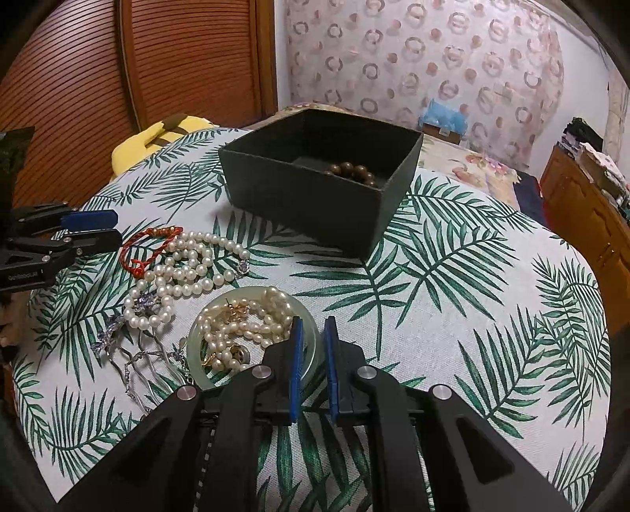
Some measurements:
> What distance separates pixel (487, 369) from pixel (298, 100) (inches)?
Around 96.0 in, point to point.
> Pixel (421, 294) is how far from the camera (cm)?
That's 14.3 cm.
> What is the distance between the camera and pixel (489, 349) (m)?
Looks like 0.116 m.
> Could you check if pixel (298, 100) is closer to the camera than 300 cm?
Yes
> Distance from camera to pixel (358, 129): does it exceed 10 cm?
Yes
